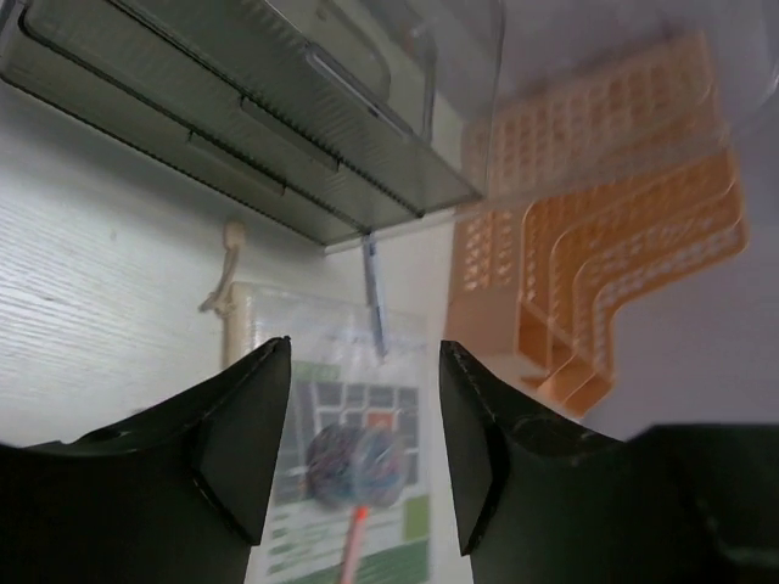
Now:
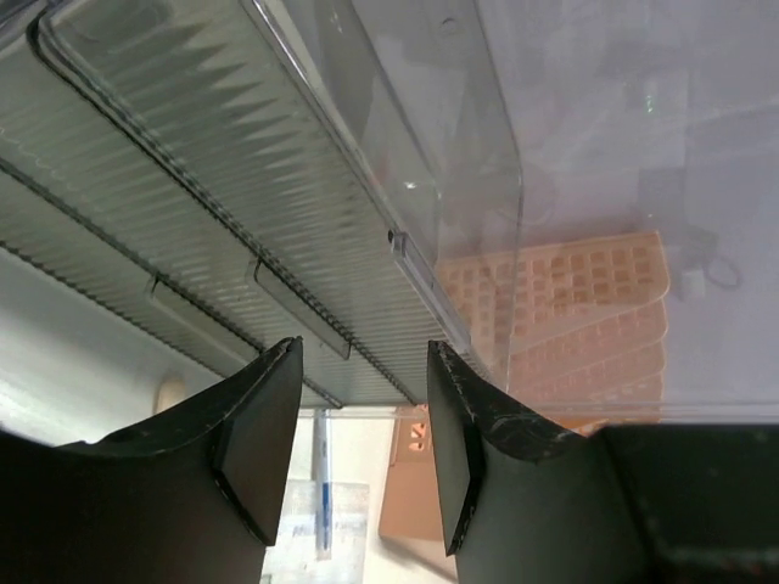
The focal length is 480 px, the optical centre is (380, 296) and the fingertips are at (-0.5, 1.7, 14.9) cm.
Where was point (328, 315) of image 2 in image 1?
[309, 134]
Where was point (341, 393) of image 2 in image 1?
[360, 216]
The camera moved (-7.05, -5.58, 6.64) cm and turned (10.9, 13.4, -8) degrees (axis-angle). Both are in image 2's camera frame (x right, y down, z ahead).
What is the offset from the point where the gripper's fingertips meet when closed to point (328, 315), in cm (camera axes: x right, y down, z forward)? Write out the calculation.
In image 1: (309, 134)
Lens distortion: small
With the camera's turn undone = (309, 134) rotated by (-10.9, -13.4, 8) degrees = (212, 208)
Parallax in x = 212 − 328 = -116 px
Pixels from centre = 212 − 380 = -168 px
Depth = (focal length × move right − pixels from centre × move ahead) / parallax = (480 × (-7.05) − (-168) × 6.64) / (-116) = (-3384 − (-1115.52)) / (-116) = -2268.48 / (-116) = 19.6 cm
Right of the camera = (x − centre x) × depth / focal length = (328 − 380) × 19.6 / 480 = -2.1 cm
Down from the camera = (y − centre y) × depth / focal length = (315 − 296) × 19.6 / 480 = 0.8 cm
Offset = (right, down, depth) − fingertips = (-2.1, 0.8, 19.6) − (-0.5, 1.7, 14.9) = (-1.6, -0.9, 4.7) cm
Would the fingertips close on that exact spot? no
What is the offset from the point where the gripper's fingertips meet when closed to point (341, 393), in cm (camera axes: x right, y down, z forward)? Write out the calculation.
In image 1: (360, 216)
Lens distortion: small
With the camera's turn undone = (360, 216) rotated by (-10.9, -13.4, 8) degrees = (251, 297)
Parallax in y = 297 − 393 = -96 px
Pixels from centre = 297 − 296 = 1 px
Depth = (focal length × move down − pixels from centre × move ahead) / parallax = (480 × (-5.58) − 1 × 6.64) / (-96) = (-2678.4 − 6.64) / (-96) = -2685.04 / (-96) = 28.0 cm
Right of the camera = (x − centre x) × depth / focal length = (341 − 380) × 28.0 / 480 = -2.3 cm
Down from the camera = (y − centre y) × depth / focal length = (393 − 296) × 28.0 / 480 = 5.7 cm
Offset = (right, down, depth) − fingertips = (-2.3, 5.7, 28.0) − (-0.5, 1.7, 14.9) = (-1.8, 4.0, 13.1) cm
Would the fingertips close on that exact spot? no
